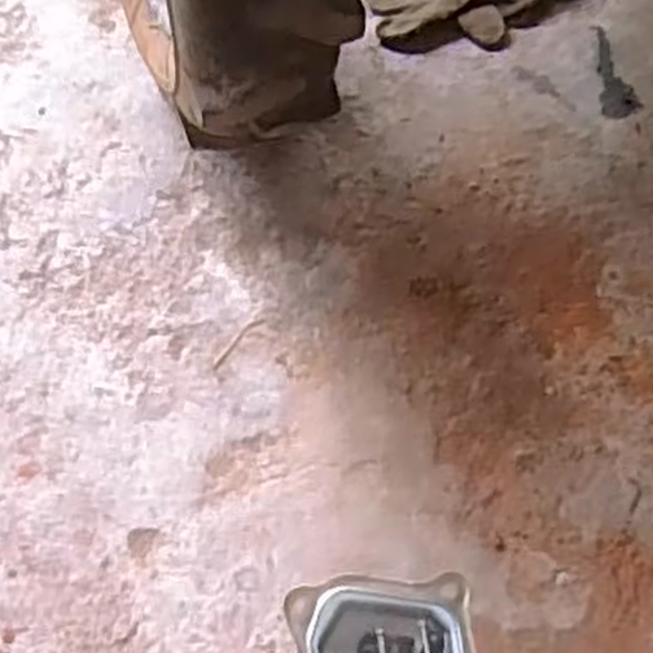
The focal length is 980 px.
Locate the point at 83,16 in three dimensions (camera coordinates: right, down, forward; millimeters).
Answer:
(-208, -266, 851)

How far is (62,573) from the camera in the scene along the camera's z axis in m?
0.612

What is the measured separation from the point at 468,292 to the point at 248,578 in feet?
0.859

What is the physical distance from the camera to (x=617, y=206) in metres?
0.756

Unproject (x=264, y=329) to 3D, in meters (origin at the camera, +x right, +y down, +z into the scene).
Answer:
(-0.044, 0.002, 0.700)

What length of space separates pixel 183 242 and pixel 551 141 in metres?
0.306

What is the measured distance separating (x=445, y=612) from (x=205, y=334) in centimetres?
26.4

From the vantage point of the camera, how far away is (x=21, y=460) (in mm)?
649

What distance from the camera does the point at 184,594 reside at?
603 millimetres

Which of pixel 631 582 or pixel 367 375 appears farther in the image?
pixel 367 375

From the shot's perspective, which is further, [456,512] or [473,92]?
[473,92]

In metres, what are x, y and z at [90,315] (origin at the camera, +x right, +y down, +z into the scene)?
(-0.169, -0.008, 0.707)

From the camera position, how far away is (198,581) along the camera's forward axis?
23.93 inches

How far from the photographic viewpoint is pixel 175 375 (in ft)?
2.237

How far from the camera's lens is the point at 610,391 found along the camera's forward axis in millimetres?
675

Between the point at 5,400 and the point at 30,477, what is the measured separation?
6.0 cm

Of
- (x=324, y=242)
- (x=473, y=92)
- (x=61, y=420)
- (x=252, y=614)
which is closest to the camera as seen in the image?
(x=252, y=614)

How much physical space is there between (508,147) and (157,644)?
46.1cm

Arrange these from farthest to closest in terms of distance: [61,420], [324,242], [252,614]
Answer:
1. [324,242]
2. [61,420]
3. [252,614]

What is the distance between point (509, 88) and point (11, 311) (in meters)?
0.436

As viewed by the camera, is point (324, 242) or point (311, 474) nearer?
point (311, 474)

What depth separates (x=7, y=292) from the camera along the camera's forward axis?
28.11 inches

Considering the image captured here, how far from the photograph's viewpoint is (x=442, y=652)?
0.548m
